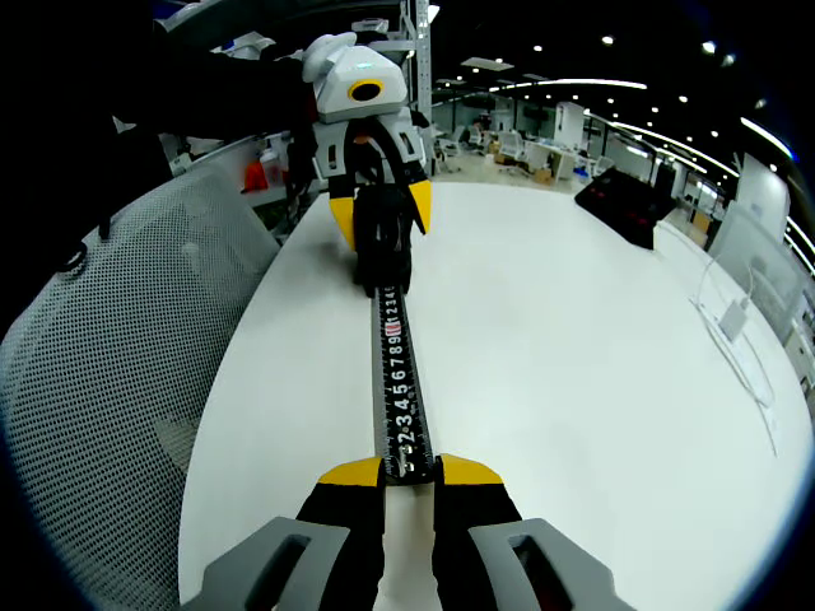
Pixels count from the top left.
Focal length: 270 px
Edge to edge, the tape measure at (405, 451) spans 2.7 centimetres.
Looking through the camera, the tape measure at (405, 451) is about 12.4 centimetres away.
